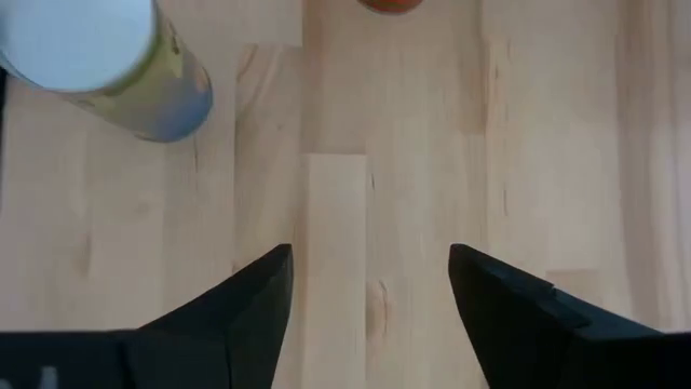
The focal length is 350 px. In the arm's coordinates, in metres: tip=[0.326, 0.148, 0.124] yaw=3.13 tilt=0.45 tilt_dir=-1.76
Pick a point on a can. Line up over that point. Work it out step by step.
Can: at (143, 84)
Spot straight below the gripper: (342, 239)
Error right in the image ~ -0.101 m
Error up in the image ~ 0.075 m
Image right, in the arm's axes = (cos(yaw), sin(yaw)) = (cos(3.13), sin(3.13)) = (-1.000, 0.012)
Image up, in the arm's axes = (-sin(yaw), cos(yaw)) = (-0.012, -1.000)
Move = error right * image right + error up * image up = -0.101 * (-1.000, 0.012) + 0.075 * (-0.012, -1.000) = (0.100, -0.076) m
New position = tip + move = (0.326, 0.148) + (0.100, -0.076) = (0.426, 0.072) m
Length of the move = sqrt(0.100**2 + (-0.076)**2) = 0.126 m
Already lined up (within 0.02 m)? 0.126 >= 0.02, so no
